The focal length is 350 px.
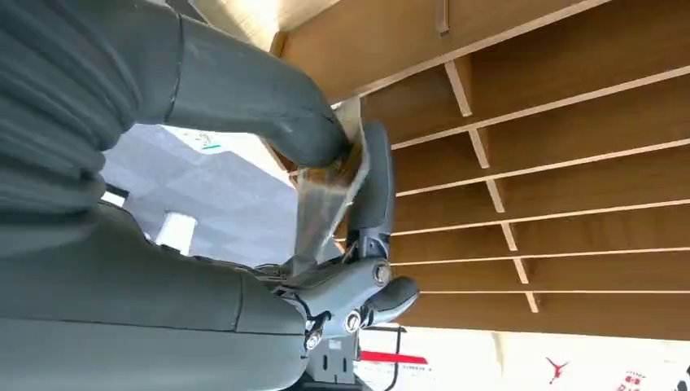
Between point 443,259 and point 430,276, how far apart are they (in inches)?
1.25

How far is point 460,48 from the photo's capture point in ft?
0.431

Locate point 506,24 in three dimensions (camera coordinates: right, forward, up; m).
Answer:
(0.057, 0.124, 0.061)

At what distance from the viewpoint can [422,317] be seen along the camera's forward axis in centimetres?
25.2

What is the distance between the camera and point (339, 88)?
16.2 centimetres

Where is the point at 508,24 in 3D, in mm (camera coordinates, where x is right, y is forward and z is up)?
(58, 123, 62)

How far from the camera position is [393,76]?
0.146 meters

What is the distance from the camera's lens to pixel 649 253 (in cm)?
16.7

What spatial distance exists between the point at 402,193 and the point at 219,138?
161 millimetres

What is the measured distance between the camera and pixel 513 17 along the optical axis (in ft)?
0.405

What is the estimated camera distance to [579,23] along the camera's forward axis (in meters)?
0.139

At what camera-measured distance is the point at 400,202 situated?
204 millimetres

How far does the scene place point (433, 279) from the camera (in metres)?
0.224

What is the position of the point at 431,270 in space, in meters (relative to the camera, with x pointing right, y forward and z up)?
(0.056, 0.228, -0.047)
